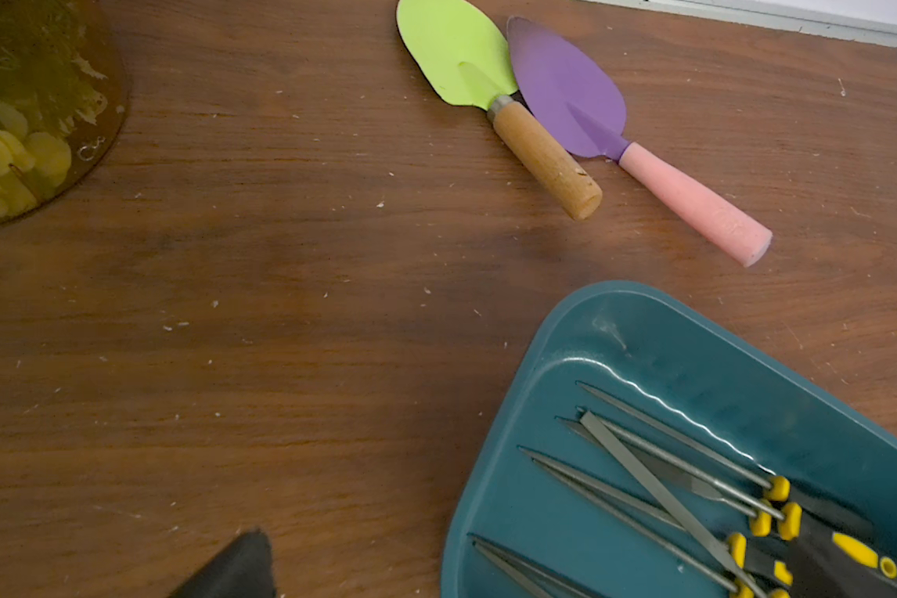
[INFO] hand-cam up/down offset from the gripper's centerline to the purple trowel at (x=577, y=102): 0.3 inches up.
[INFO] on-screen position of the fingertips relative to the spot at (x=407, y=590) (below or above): Above.
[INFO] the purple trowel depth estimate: 14.0 inches.
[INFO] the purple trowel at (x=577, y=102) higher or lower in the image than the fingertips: Higher.
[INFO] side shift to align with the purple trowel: 1.5 inches right.
